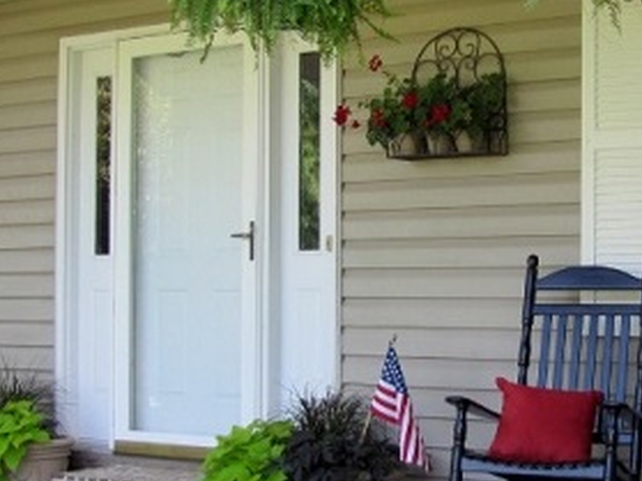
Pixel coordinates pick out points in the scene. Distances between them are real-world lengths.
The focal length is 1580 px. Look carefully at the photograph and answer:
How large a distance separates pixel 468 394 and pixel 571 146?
0.97m

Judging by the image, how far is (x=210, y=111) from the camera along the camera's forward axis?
21.9 ft

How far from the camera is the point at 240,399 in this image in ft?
21.3

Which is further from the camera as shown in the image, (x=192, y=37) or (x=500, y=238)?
(x=500, y=238)

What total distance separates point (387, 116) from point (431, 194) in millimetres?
338

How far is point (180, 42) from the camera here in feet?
22.1

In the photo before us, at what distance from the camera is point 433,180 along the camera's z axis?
19.2ft

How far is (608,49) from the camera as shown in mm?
5428

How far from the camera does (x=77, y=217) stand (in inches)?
278

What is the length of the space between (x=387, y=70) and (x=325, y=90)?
1.09 ft

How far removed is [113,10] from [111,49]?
182mm

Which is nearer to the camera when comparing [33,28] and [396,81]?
[396,81]

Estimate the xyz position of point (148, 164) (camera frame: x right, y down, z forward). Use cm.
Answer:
(-75, -33, 689)

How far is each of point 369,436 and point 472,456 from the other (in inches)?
30.3

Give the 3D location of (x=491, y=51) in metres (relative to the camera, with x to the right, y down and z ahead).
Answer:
(0.61, -0.68, 5.71)

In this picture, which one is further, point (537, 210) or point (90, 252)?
point (90, 252)

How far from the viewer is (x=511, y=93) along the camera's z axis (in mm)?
5657

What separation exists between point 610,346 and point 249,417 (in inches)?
68.2

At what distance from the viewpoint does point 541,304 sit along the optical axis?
5.44m

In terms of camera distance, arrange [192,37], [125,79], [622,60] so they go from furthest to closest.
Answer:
[125,79]
[622,60]
[192,37]

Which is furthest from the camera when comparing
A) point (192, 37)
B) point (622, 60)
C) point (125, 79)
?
point (125, 79)

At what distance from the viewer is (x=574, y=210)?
552 centimetres

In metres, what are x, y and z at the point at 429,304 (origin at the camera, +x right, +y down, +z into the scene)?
(0.40, 0.24, 5.85)
